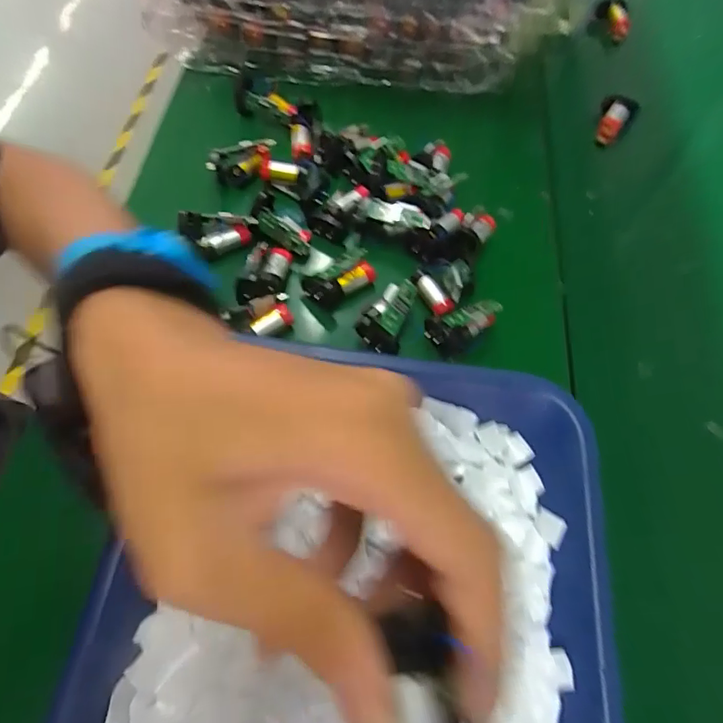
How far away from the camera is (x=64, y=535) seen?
0.38 m

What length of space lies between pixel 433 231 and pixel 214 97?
276 millimetres

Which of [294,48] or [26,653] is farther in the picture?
[294,48]

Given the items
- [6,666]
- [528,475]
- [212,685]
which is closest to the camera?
[212,685]

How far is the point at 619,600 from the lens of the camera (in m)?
0.52

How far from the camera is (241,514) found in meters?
0.12

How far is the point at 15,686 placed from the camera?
339 millimetres

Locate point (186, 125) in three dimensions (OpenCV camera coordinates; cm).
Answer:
(-17.9, -24.2, 48.6)

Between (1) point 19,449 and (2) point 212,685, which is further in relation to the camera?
(1) point 19,449

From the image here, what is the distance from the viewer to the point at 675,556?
20.44 inches

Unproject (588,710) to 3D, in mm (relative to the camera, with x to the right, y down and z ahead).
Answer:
(108, 166, 226)

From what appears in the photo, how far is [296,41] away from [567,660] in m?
0.48

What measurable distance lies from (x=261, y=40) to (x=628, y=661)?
26.77 inches

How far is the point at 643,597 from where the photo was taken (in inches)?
20.12

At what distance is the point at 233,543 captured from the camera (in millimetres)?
116

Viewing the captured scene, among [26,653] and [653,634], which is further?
[653,634]

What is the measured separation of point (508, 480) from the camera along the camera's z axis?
0.29 meters

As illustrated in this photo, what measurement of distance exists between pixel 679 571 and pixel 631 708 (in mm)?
149

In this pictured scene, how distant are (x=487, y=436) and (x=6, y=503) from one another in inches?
14.13

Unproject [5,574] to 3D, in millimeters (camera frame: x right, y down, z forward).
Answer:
(-270, 161, 360)

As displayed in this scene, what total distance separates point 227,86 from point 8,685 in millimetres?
519

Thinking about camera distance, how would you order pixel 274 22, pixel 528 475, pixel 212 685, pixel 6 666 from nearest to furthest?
pixel 212 685, pixel 528 475, pixel 6 666, pixel 274 22

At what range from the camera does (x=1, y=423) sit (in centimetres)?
36.4
